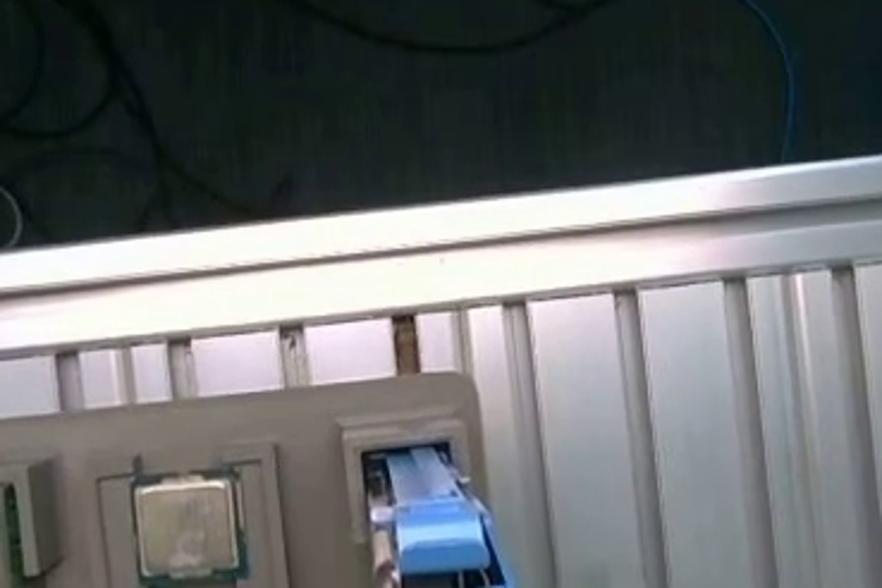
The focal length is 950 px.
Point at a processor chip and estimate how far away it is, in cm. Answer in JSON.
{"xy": [187, 512], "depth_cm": 31.3}
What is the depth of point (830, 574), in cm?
33.6
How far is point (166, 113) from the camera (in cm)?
113.8
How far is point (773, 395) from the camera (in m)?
0.336
